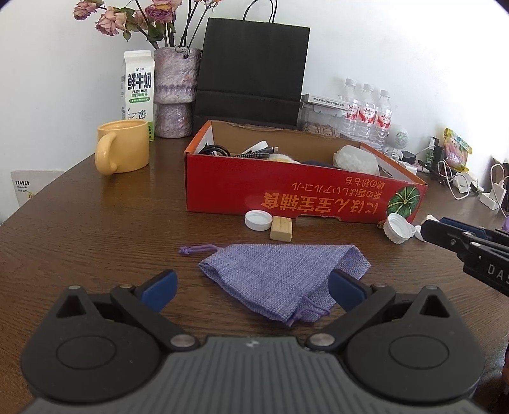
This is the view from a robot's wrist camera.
> Which side edge of the image is the yellow mug close to, left or right?
left
> When grasped by the same hand, would the yellow mug stick out further from the fingers than the white cap at (x=258, y=220)?
yes
> A mislabeled point sits on the small wooden block at (x=282, y=224) although it was supposed to mark the yellow mug. Is the mistake an offset to the right or left?
right
> Pulled directly away from the camera, would the purple woven drawstring pouch lead the way ahead of the small wooden block at (x=282, y=224)?
no
> If you moved straight from the lens to each object at the same pace, which trip, to the small wooden block at (x=282, y=224) or the purple woven drawstring pouch, would be slower?
the small wooden block
> In a top-to-bottom list of what's in the photo, would the yellow mug be placed ahead of the white cap at (x=258, y=220)?
yes
